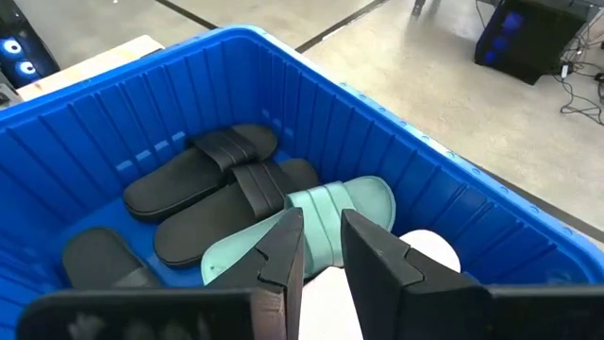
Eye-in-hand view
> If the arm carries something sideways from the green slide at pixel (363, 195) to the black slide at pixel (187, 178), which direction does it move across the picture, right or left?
Left.
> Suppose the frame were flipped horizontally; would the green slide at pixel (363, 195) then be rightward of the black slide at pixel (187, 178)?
No.
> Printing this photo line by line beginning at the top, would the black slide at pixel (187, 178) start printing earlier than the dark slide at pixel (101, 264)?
Yes.
